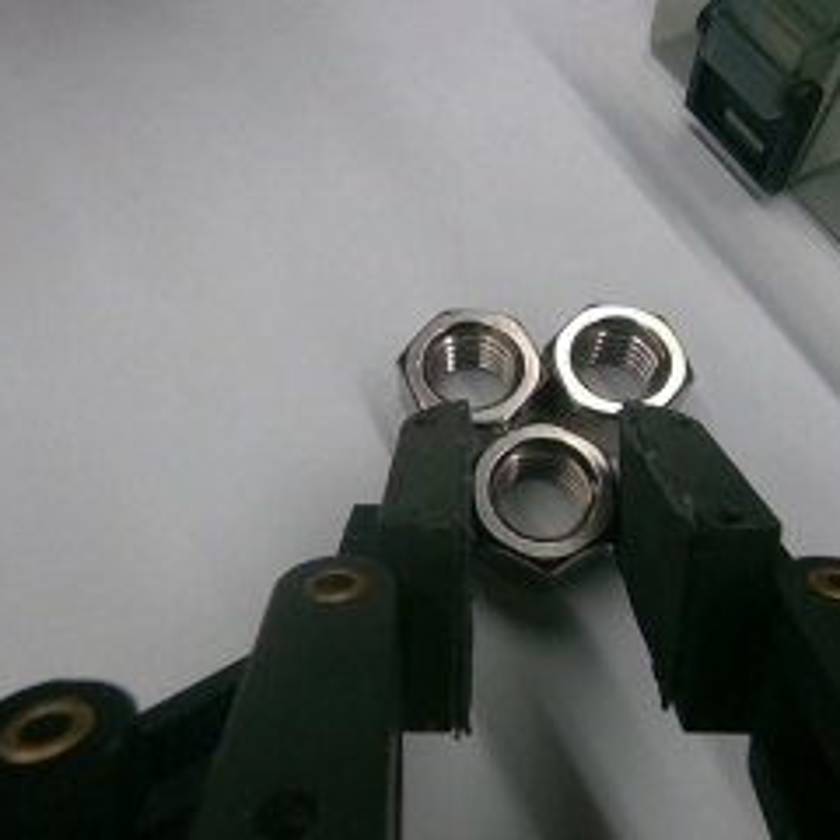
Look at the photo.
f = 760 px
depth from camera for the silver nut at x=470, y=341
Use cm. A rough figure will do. 10cm.
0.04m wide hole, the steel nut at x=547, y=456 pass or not Yep.
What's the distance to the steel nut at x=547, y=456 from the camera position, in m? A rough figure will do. 0.10m.
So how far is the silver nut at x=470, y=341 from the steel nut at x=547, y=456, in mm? 20mm.
